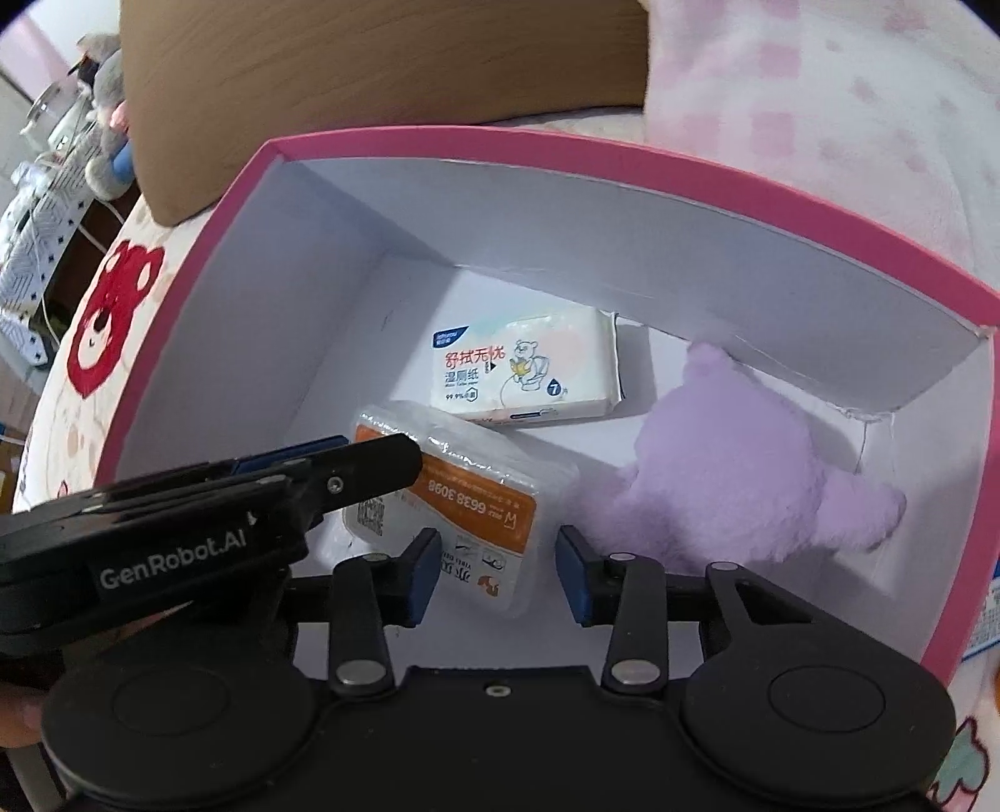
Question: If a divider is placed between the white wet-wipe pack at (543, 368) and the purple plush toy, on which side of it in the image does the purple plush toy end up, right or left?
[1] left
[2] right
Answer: 2

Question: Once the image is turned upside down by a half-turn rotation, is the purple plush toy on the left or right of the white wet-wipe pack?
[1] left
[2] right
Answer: 1

